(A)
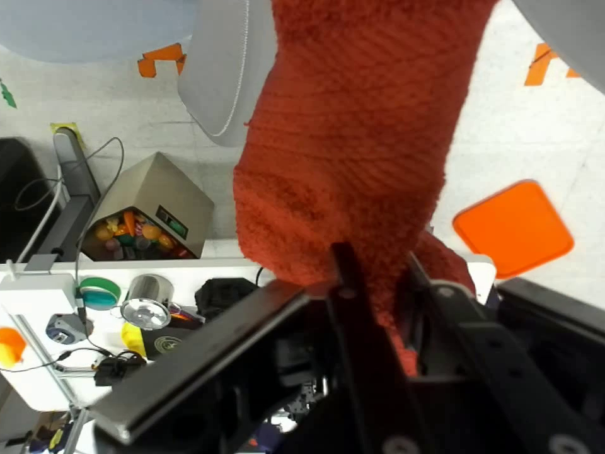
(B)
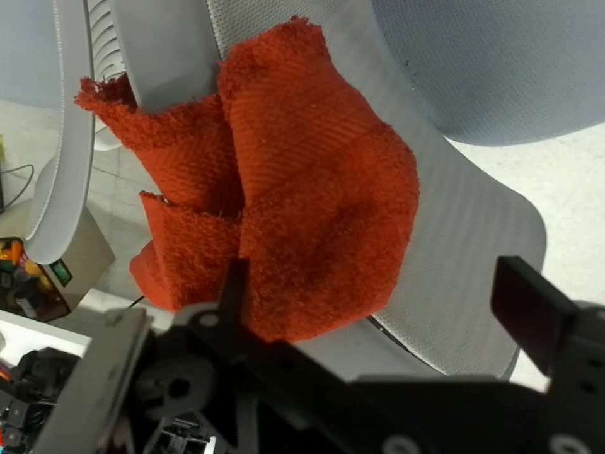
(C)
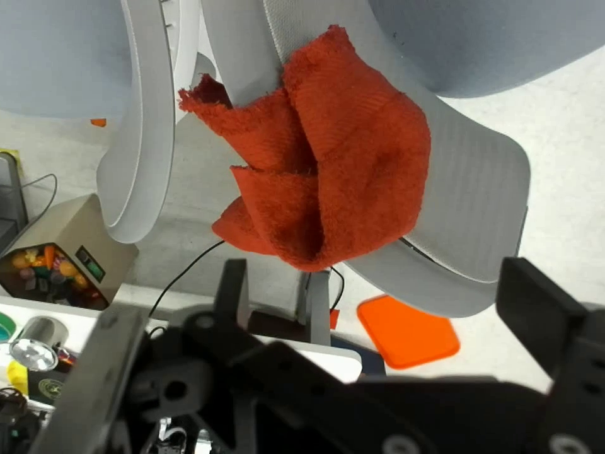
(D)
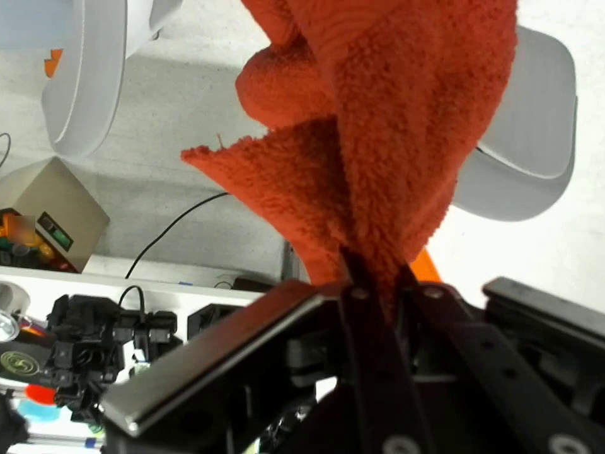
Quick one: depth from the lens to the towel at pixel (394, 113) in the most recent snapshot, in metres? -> 0.15 metres
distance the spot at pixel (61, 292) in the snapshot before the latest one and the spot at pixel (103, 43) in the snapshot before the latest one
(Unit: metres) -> 0.97 metres
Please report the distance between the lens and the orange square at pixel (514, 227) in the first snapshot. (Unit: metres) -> 1.51 metres
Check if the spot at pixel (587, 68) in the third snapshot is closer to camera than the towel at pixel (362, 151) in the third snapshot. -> no
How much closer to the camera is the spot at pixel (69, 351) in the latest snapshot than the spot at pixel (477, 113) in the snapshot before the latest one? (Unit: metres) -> 0.52 metres
